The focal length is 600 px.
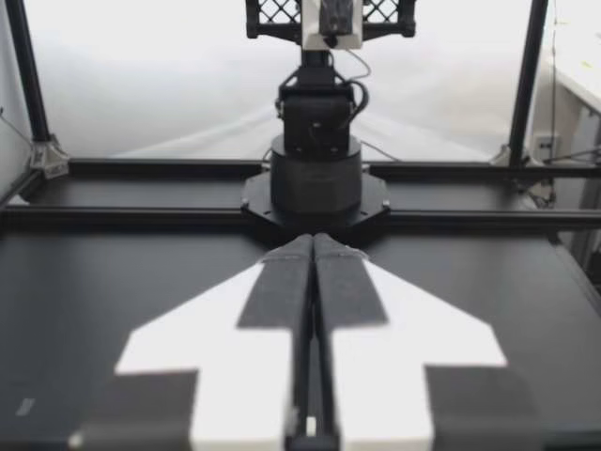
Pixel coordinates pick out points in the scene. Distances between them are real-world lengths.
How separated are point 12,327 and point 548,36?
30.86 inches

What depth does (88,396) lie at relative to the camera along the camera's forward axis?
51.4 centimetres

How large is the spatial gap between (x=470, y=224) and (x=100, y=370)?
473 mm

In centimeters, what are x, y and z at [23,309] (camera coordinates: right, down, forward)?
(-30.8, 9.1, 62.2)

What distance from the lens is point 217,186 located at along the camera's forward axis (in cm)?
87.6

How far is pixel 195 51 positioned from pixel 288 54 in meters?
0.137

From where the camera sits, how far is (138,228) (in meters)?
0.771

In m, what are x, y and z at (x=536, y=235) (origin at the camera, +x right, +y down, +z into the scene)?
(0.275, 0.017, 0.758)

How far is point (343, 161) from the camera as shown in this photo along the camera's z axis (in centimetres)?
67.8

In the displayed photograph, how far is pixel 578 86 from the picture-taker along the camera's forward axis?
4.128ft

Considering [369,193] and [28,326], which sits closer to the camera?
[28,326]

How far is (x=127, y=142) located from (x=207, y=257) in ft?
1.116

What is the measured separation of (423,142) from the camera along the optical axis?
951 mm

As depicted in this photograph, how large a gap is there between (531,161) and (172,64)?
0.554 metres

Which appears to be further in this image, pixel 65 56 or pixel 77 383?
pixel 65 56

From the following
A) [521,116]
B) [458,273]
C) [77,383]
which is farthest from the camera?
[521,116]

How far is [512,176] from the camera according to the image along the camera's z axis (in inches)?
35.05

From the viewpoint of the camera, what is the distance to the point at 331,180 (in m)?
0.688

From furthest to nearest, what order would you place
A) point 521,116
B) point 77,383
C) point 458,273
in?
point 521,116 → point 458,273 → point 77,383

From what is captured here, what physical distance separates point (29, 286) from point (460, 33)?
0.663 metres

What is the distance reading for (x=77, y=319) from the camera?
0.608 m

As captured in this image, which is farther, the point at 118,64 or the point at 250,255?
the point at 118,64

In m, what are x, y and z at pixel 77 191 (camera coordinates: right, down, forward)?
(-0.349, -0.045, 0.864)
